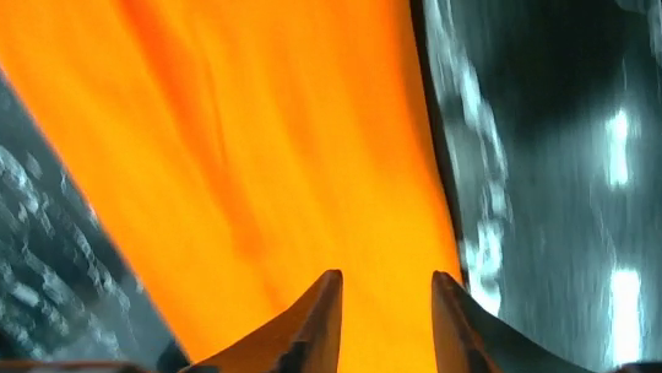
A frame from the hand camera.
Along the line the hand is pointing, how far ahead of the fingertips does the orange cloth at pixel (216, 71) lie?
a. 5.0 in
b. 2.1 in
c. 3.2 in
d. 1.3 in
c
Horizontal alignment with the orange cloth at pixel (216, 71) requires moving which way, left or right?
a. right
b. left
b
